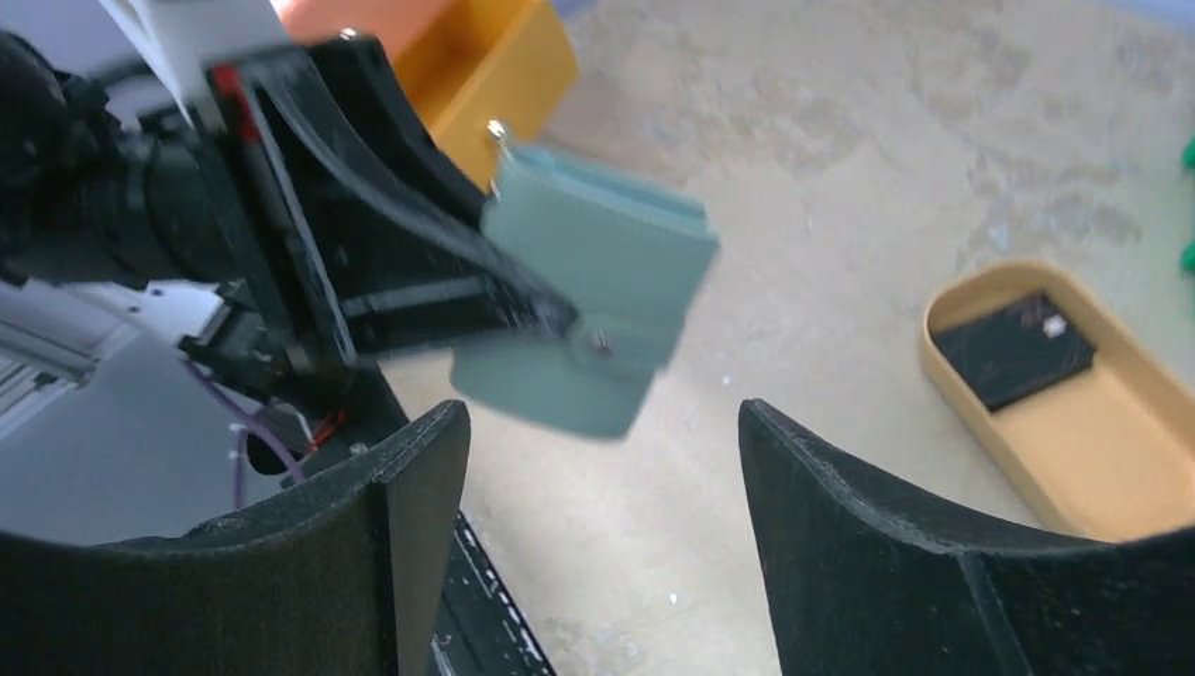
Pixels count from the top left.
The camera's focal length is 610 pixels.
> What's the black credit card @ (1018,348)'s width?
About 0.08 m
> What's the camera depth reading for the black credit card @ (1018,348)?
About 0.40 m
